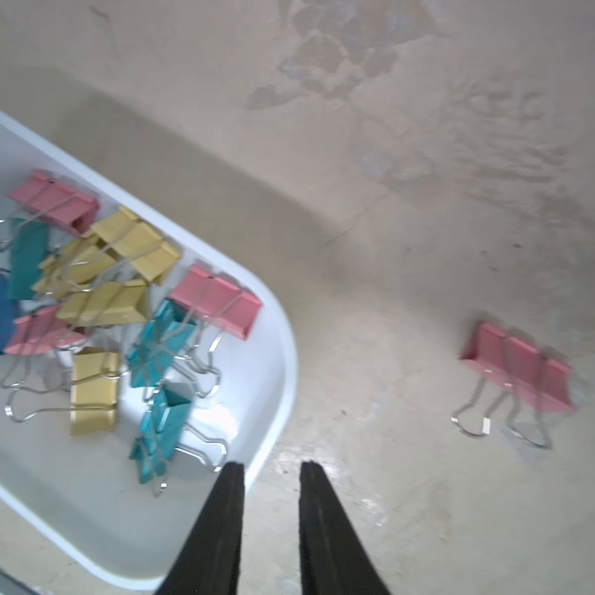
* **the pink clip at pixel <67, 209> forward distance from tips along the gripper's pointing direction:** 6.3 in
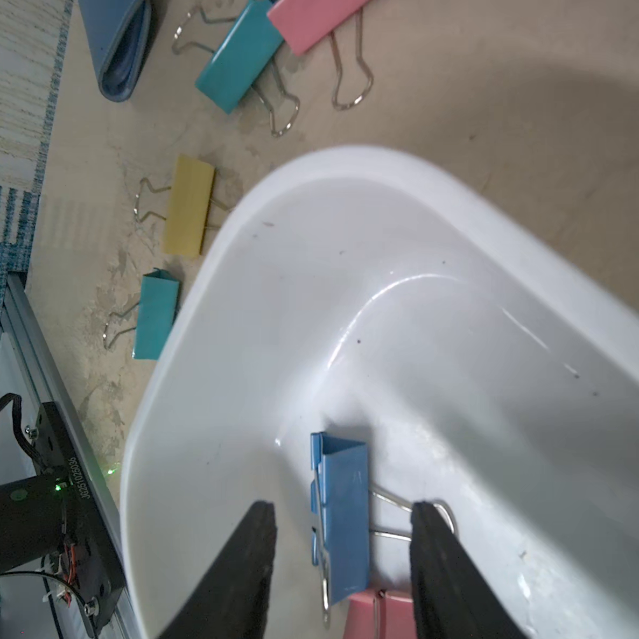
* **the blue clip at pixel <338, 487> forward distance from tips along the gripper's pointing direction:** 1.2 in
